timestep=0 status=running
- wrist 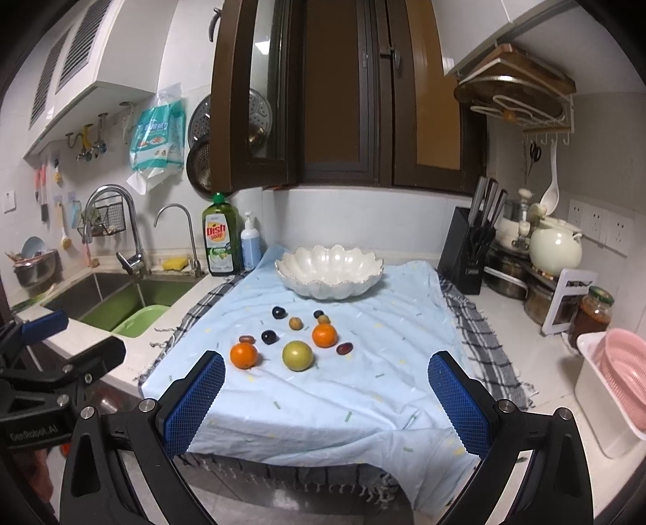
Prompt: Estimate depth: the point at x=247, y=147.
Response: 0.492 m

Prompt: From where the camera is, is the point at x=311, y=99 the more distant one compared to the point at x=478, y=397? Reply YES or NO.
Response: YES

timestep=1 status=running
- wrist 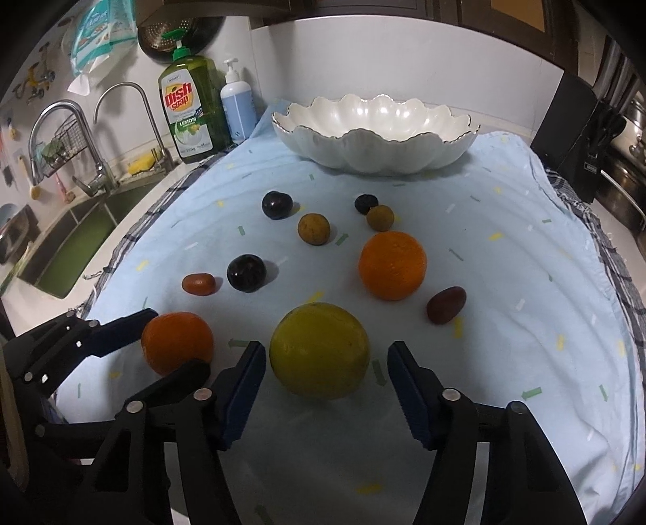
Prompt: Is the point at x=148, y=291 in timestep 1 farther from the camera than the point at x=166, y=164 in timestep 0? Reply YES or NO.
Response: NO

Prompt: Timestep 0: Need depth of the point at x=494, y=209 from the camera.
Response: 0.506 m

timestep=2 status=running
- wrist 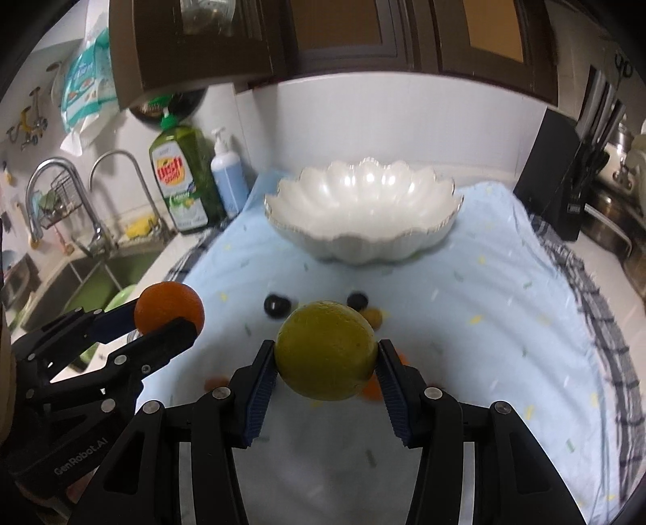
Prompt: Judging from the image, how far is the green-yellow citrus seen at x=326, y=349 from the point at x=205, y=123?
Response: 0.535 m

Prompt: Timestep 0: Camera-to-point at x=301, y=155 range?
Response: 0.828 m

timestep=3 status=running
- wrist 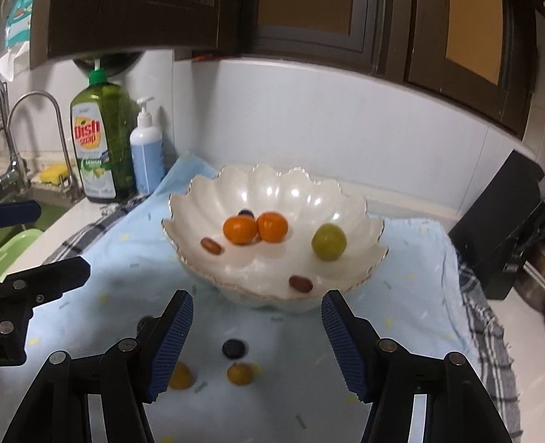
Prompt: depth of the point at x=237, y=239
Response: 0.339 m

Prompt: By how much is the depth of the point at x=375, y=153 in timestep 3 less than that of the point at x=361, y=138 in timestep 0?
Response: 0.374 m

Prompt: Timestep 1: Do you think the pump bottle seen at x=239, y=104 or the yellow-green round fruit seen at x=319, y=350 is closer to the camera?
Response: the yellow-green round fruit

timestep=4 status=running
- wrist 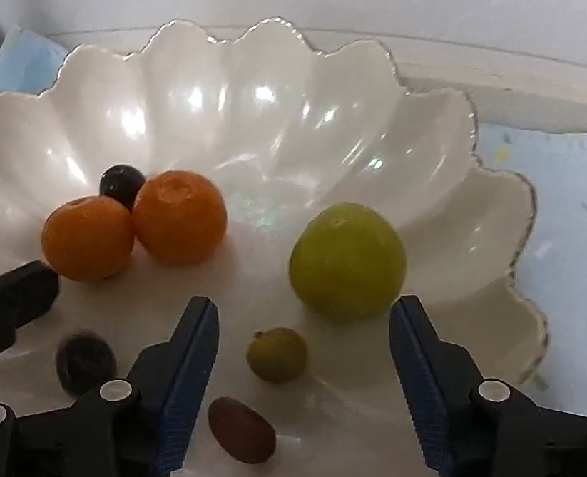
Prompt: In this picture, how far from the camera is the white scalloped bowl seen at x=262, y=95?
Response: 0.249 m

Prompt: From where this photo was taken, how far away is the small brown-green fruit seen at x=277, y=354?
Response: 0.165 m

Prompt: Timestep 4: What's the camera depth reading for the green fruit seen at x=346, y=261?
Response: 0.166 m

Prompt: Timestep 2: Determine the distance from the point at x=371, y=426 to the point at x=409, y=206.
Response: 0.343 m

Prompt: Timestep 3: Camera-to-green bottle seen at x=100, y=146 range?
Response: 0.350 m

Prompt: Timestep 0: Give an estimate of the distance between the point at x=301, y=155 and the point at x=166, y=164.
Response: 0.489 m

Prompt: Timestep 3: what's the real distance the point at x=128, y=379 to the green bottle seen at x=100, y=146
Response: 0.423 m

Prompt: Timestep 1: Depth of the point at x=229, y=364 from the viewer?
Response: 0.140 m

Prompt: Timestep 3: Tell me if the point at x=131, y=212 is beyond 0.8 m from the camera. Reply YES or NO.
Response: NO

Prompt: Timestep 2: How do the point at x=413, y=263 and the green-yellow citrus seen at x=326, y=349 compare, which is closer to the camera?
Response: the green-yellow citrus seen at x=326, y=349

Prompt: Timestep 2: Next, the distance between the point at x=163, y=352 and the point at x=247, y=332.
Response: 0.154 m

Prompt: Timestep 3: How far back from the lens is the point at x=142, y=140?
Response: 0.383 m

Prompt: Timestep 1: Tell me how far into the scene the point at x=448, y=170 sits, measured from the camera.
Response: 0.280 m

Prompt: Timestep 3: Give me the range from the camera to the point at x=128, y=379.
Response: 0.056 m

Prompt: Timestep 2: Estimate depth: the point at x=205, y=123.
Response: 0.405 m

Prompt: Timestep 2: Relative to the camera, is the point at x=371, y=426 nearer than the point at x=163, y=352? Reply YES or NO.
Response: NO

